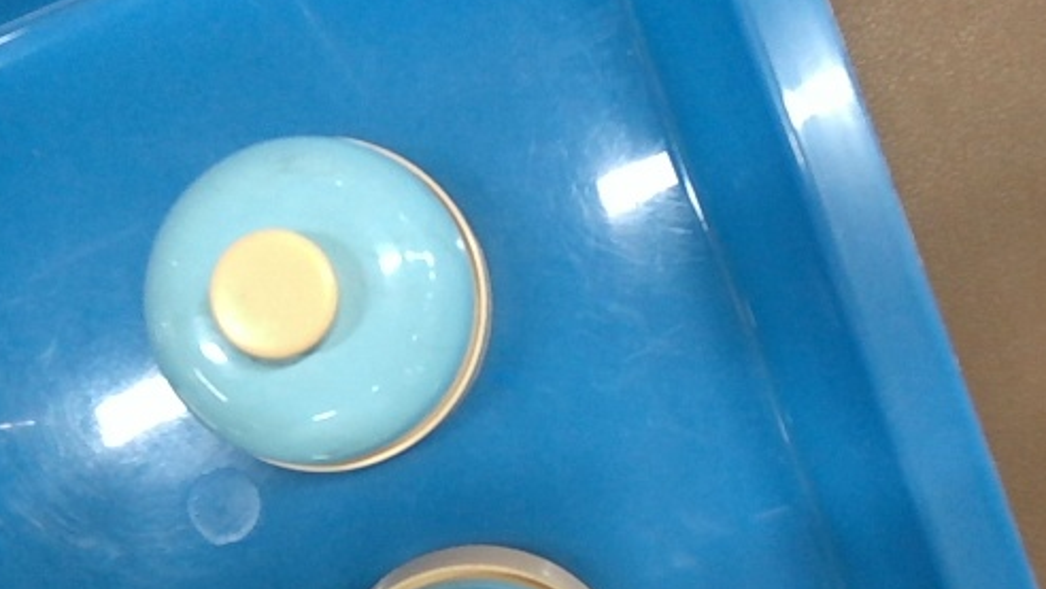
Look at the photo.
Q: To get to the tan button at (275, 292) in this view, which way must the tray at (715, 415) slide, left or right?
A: Left.
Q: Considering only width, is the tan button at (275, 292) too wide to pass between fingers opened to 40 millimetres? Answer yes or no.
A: No.
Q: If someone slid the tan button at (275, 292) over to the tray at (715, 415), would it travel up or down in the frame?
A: Down.
